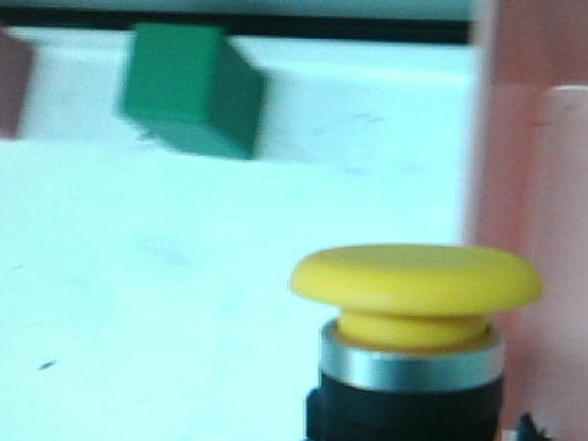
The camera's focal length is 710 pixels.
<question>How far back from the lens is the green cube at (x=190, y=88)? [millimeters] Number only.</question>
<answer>317</answer>
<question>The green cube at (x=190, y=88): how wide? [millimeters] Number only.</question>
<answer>66</answer>
